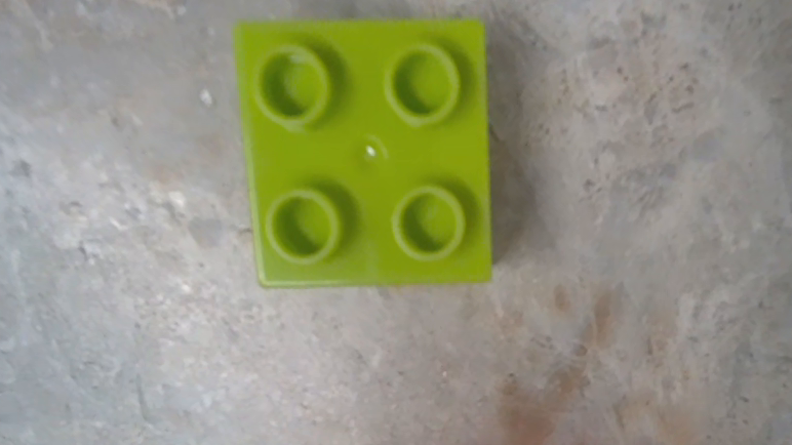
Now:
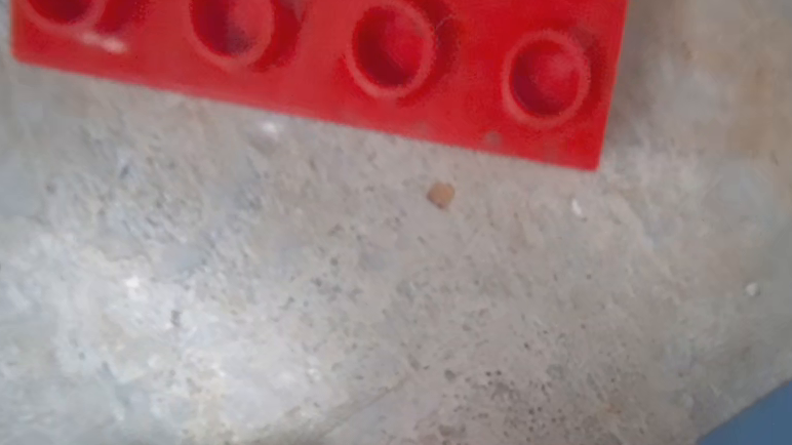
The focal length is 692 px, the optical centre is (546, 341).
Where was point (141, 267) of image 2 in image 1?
out of view
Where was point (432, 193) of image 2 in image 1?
out of view
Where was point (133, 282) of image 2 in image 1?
out of view
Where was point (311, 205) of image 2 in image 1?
out of view
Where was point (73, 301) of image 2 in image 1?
out of view
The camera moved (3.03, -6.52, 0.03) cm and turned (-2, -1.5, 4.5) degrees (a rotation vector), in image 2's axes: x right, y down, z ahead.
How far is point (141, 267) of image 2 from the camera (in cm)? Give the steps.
Same point in image 1: out of view, so can't triangulate
Estimated depth: about 9.9 cm
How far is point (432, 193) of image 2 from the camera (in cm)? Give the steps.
Same point in image 1: out of view, so can't triangulate
Estimated depth: about 9.8 cm
